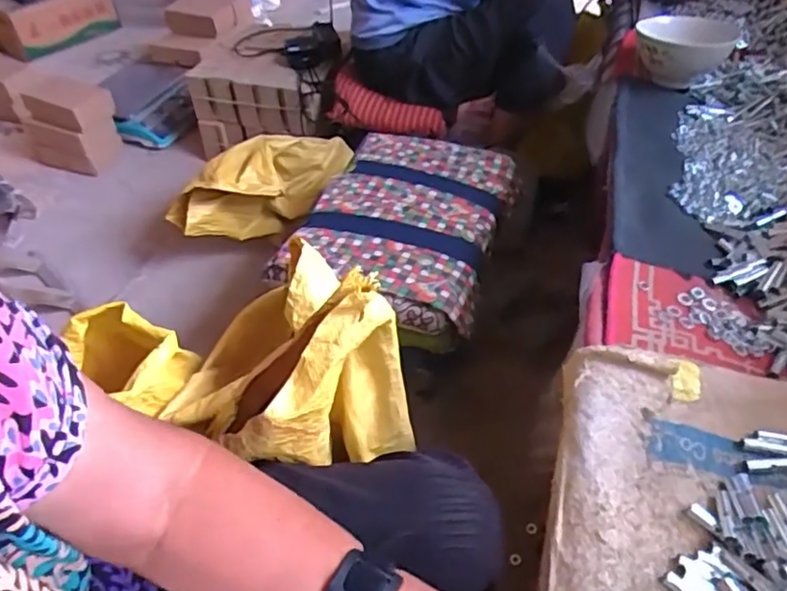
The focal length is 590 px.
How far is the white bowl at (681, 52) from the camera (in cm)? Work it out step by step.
Endpoints: (637, 40), (739, 40)
Actual size ≈ 16.2 cm
Size in the image = 739 − 637 = 102 px
Distance from the camera = focal length × actual size / size in the image = 590 × 16.2 / 102 = 93.7 cm
